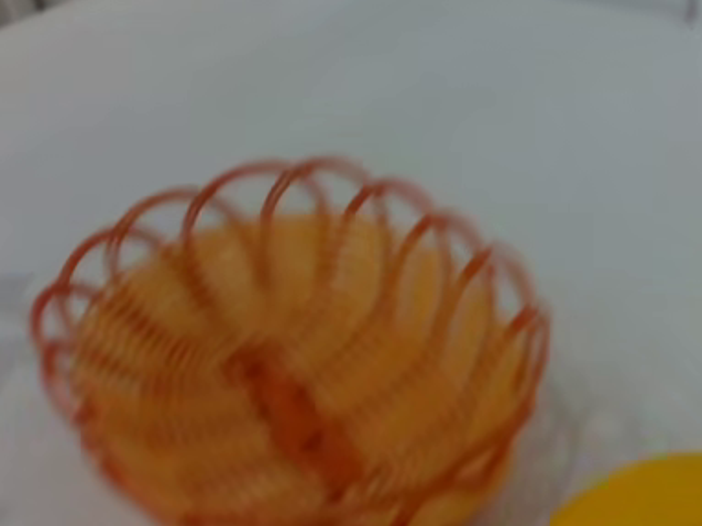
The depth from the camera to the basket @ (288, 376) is 350 mm.
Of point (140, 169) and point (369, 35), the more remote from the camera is point (369, 35).
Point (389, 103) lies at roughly 528 mm from the camera.
